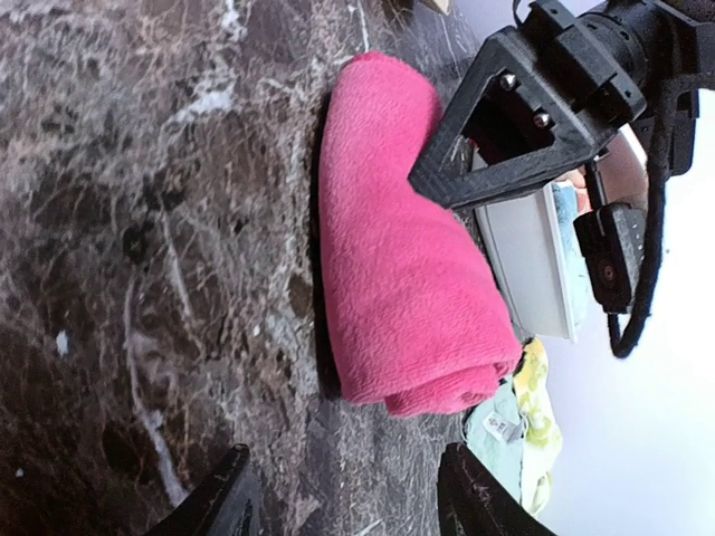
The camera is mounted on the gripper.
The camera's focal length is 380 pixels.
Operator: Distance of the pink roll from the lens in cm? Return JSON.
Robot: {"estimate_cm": 13.1}
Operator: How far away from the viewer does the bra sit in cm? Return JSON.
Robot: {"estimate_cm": null}
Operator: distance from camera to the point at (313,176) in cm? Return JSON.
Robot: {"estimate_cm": 16.0}
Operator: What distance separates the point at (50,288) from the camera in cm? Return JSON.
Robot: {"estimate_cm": 7.2}
